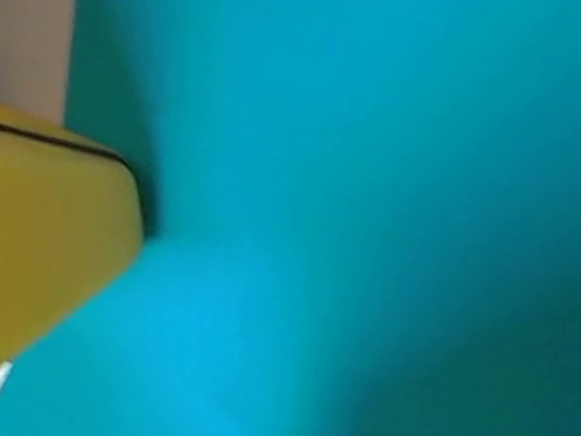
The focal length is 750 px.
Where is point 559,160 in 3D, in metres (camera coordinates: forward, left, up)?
(0.082, -0.028, 0.006)

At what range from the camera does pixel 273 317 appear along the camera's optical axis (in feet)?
0.348

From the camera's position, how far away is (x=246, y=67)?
0.103 meters

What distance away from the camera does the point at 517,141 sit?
8.4 centimetres

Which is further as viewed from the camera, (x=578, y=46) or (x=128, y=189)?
(x=128, y=189)

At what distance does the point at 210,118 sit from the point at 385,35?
0.029m

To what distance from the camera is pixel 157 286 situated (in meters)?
0.118

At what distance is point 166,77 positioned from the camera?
0.366ft

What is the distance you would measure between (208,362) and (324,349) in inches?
0.85

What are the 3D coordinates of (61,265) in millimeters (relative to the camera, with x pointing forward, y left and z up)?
(103, 32, -7)

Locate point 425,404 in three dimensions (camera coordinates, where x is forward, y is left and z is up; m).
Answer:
(0.095, -0.017, -0.023)

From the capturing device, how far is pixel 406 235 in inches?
3.67

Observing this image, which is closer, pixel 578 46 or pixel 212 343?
pixel 578 46

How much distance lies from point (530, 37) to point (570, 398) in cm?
3.9

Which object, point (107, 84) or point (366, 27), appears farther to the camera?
point (107, 84)

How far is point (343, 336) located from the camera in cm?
10.0

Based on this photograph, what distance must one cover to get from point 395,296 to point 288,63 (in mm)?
33

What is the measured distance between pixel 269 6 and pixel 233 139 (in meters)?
0.019

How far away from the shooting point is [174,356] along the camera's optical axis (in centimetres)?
11.8

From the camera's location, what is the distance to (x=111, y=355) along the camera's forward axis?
0.127 metres

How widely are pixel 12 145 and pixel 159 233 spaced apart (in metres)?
0.027
